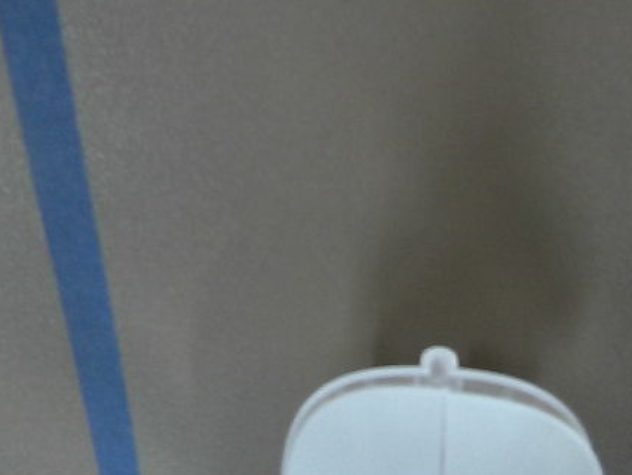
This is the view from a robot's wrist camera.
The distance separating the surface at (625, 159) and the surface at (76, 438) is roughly 13.7 cm.
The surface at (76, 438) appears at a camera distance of 17.1 cm.
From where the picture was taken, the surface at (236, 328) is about 14.4 cm away.
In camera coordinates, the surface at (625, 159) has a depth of 11.0 cm.
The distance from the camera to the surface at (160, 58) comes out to 11.3 cm.
